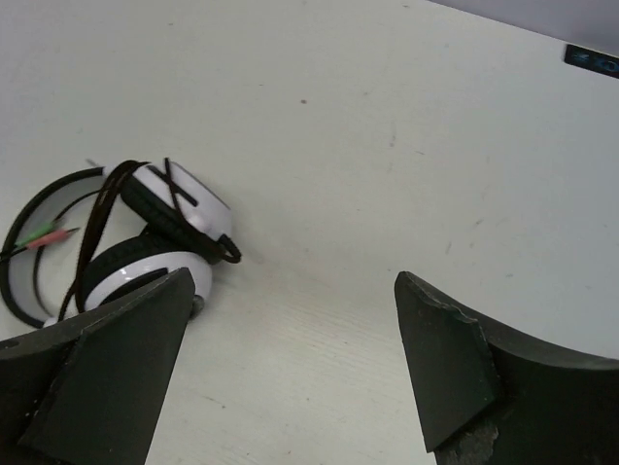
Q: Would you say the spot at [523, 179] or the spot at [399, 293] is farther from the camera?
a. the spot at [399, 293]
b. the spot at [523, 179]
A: b.
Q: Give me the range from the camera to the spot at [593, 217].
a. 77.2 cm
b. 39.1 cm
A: b.
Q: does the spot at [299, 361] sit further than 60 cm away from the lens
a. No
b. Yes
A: a.
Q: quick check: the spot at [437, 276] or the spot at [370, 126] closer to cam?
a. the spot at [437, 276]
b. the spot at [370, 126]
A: a.
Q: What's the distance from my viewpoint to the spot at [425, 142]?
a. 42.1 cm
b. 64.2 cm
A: a.
